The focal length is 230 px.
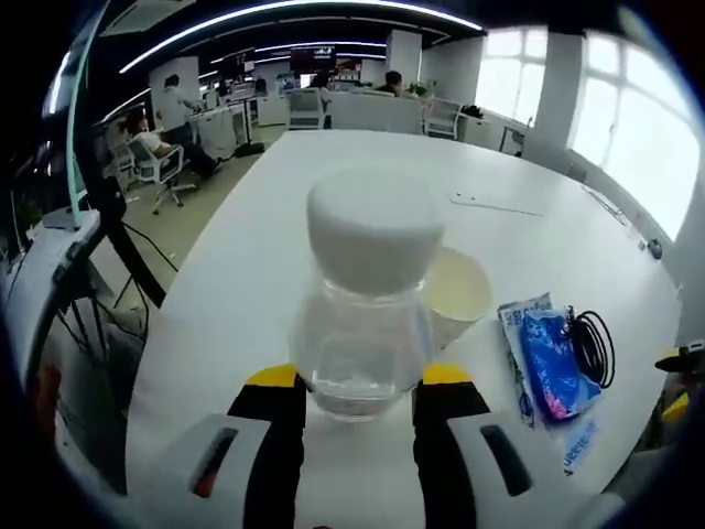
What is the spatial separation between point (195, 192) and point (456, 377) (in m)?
2.805

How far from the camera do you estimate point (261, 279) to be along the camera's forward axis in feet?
0.835

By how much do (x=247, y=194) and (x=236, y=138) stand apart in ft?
11.021

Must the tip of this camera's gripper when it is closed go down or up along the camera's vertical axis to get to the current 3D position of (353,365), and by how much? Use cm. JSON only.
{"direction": "up", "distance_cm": 1.8}

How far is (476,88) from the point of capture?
9.930 ft

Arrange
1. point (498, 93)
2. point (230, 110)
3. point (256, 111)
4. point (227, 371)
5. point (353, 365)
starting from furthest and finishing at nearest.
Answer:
point (256, 111) > point (498, 93) > point (230, 110) > point (227, 371) > point (353, 365)

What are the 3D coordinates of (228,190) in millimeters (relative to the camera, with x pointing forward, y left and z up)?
(2024, 1338, 741)

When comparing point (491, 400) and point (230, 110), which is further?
point (230, 110)

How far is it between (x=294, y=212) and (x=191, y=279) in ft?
0.631

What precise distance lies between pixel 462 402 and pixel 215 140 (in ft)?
11.579

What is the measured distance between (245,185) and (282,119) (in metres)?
4.830

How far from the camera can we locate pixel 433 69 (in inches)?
153.56

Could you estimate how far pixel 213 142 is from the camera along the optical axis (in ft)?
7.886

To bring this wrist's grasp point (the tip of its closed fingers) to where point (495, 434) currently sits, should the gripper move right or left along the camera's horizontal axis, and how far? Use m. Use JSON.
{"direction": "right", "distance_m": 0.041}

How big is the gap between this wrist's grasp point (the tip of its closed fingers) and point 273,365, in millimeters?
103

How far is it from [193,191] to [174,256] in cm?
115.0

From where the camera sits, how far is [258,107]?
385.5 cm

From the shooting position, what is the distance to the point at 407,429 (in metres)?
0.149

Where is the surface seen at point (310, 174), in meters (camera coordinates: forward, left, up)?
(0.473, 0.108, 0.191)

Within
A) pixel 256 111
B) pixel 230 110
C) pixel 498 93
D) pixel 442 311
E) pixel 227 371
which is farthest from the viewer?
pixel 256 111

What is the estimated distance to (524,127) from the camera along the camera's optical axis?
220.3 cm

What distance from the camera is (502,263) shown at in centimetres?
30.0

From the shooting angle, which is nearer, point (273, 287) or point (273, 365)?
point (273, 365)

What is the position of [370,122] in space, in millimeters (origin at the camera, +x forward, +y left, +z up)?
(919, -50, 633)

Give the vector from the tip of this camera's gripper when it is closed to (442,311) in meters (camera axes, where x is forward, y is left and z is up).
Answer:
(0.019, -0.057, 0.019)

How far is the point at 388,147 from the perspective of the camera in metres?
0.667

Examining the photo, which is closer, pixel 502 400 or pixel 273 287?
pixel 502 400
